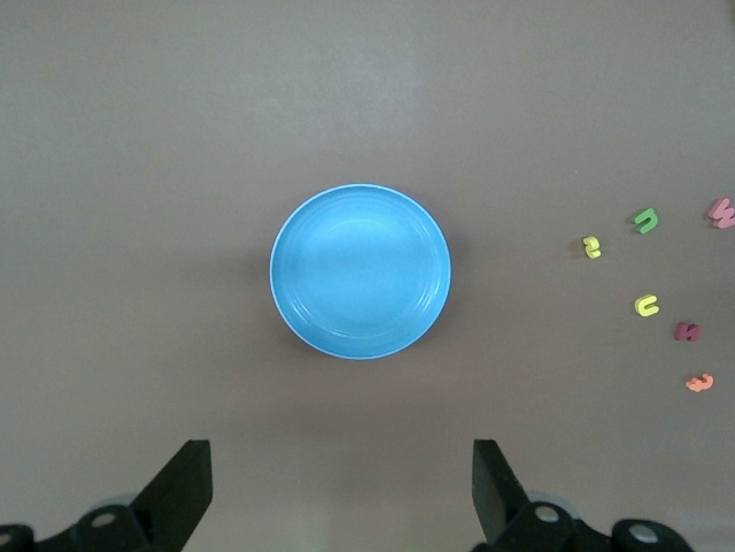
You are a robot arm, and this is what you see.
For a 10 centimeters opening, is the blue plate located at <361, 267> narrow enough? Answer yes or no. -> no
